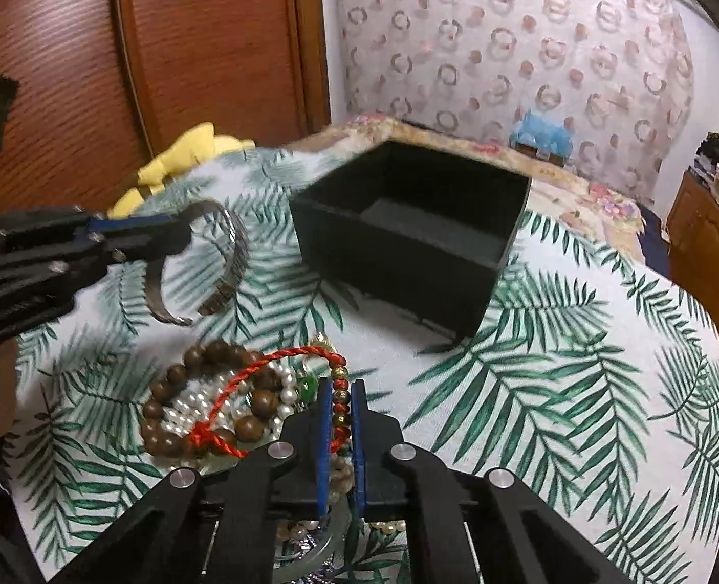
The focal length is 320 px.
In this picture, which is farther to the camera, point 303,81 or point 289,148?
point 303,81

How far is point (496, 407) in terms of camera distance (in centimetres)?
14.5

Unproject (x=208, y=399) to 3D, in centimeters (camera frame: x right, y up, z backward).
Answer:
(-8.4, -5.9, -15.3)

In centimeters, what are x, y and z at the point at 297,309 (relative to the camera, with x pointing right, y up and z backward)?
(-3.9, -1.1, -19.7)

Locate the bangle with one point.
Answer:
(236,253)

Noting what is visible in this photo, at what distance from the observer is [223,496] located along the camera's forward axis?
0.06 metres

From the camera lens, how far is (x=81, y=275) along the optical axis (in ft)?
0.27

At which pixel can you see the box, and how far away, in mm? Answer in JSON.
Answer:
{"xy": [410, 253], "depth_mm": 158}

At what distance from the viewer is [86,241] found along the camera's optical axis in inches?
3.65

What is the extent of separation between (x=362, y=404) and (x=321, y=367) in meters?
0.07

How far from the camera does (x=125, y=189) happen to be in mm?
554

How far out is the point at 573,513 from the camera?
9.8 cm

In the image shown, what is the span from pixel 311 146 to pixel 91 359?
3.548 feet

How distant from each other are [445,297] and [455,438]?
0.07 meters

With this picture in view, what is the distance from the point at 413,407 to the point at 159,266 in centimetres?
14.5

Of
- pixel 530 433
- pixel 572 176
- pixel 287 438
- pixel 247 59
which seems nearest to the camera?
pixel 287 438

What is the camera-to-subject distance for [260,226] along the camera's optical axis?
267mm

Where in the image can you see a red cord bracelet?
(340, 385)

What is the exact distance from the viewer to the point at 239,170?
1.199 ft

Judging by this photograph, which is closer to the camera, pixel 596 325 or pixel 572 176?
pixel 596 325
